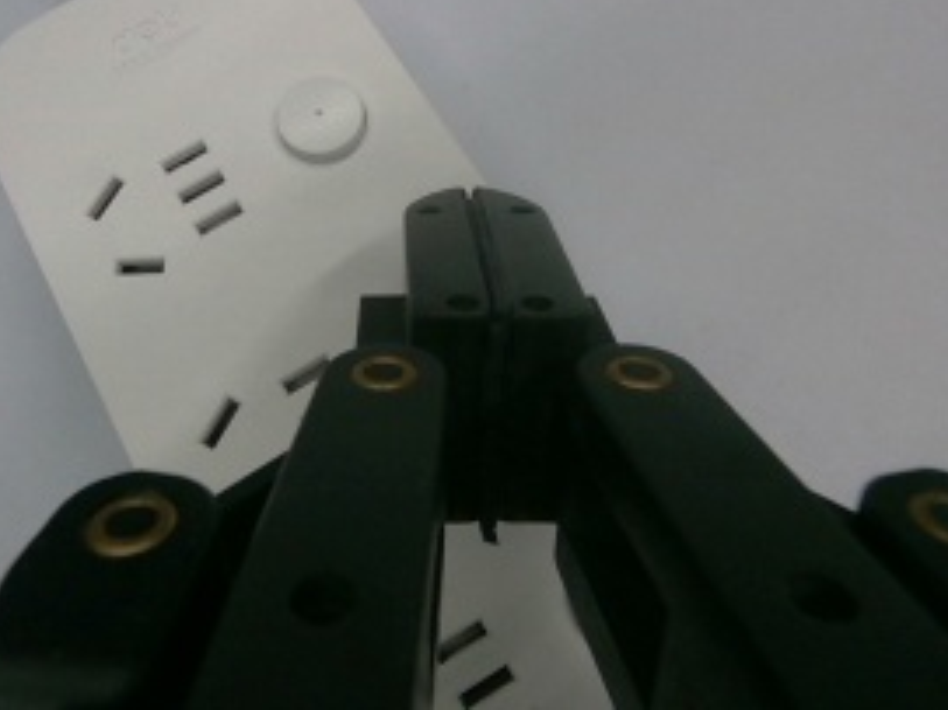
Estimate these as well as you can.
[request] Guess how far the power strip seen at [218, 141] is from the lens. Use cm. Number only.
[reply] 12.7
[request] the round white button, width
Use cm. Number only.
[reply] 1.5
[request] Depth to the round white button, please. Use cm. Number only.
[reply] 12.6
